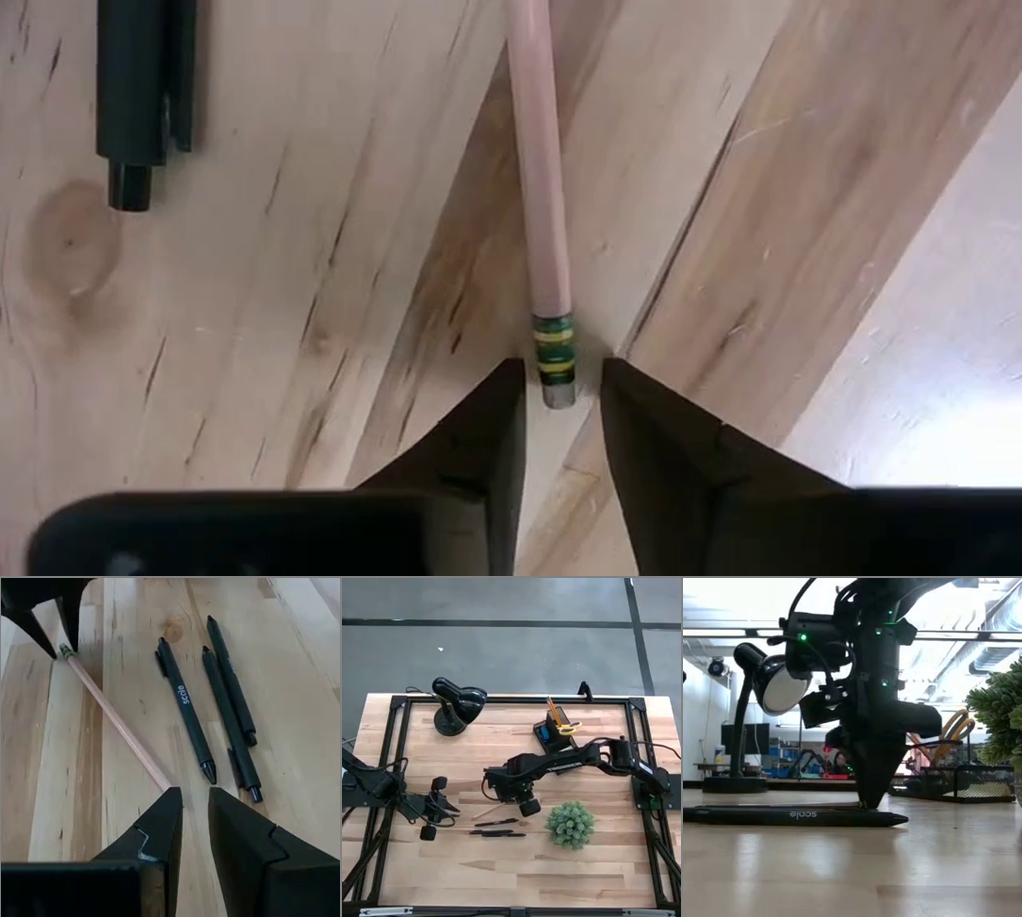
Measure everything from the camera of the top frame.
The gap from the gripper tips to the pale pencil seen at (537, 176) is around 4.2 cm.
